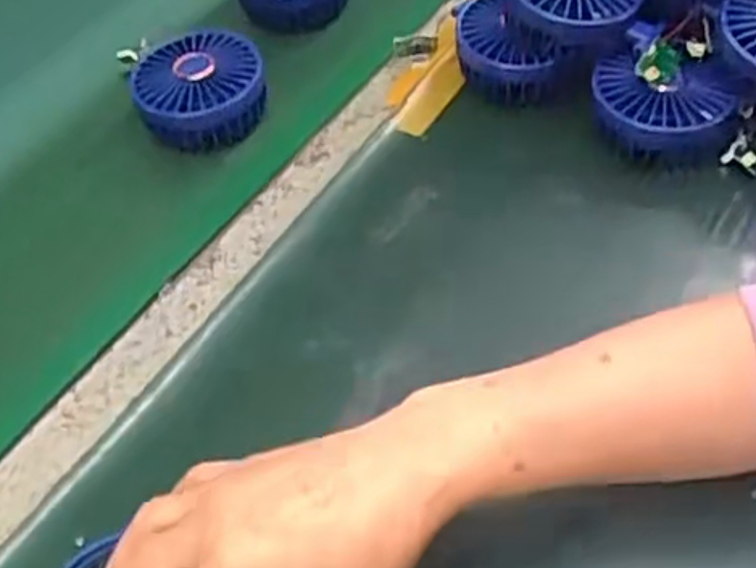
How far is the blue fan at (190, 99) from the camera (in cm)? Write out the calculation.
Edges: (129, 91), (268, 91)
True size: about 9.5 cm
Size in the image = 268 - 129 = 139 px
Focal length: about 990 px
Distance = focal length * true size / size in the image = 990 * 9.5 / 139 = 67.7 cm
